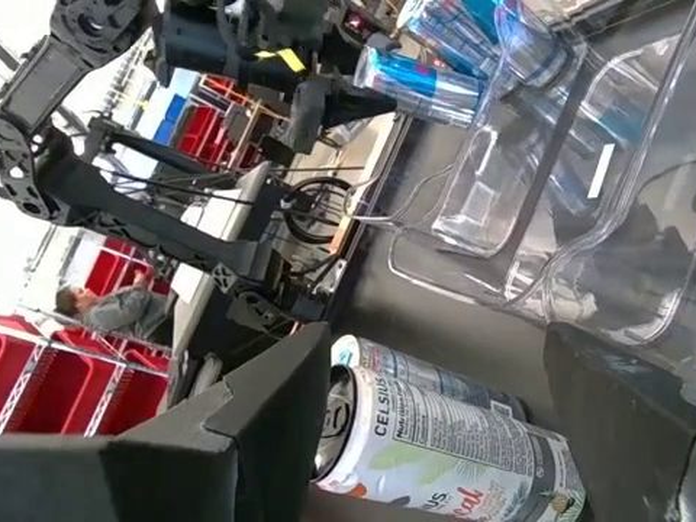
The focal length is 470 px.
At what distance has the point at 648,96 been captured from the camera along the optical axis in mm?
320

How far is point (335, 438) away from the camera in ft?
0.70

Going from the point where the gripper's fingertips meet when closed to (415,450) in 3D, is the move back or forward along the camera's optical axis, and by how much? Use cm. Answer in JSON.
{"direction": "forward", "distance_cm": 10.0}

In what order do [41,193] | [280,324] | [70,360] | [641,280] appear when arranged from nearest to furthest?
[641,280]
[41,193]
[280,324]
[70,360]

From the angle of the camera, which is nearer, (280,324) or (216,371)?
(280,324)

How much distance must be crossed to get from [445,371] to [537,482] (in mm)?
86

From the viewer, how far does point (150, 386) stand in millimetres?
2267

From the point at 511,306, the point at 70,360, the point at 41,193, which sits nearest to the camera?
the point at 511,306

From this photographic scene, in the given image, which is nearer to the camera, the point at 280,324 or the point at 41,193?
the point at 41,193

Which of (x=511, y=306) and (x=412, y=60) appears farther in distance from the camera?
(x=412, y=60)

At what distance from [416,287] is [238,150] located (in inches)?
208.11

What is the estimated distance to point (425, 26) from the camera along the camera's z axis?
0.41 m

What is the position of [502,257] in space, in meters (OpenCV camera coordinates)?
(0.136, -0.003, 0.402)

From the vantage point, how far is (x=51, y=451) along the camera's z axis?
3.6 cm

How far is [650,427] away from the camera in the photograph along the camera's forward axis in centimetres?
6.6

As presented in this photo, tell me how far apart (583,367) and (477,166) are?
44.5 cm

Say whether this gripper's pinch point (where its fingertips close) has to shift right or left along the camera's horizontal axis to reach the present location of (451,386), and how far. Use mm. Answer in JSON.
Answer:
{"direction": "right", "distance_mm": 45}

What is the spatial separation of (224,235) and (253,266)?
0.45 m

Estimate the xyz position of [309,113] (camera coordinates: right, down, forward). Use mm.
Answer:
(-30, -119, 387)

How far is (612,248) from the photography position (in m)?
0.30

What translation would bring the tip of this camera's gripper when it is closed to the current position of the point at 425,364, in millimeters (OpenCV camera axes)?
(29, 46, 186)

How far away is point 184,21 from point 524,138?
0.32 metres

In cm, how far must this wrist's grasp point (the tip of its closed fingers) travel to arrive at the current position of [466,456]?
13.7

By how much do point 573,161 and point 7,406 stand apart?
2.34 metres

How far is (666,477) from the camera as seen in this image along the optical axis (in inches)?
2.48

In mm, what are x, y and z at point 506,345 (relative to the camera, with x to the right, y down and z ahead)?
(123, 66, 354)

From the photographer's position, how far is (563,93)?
1.364 feet
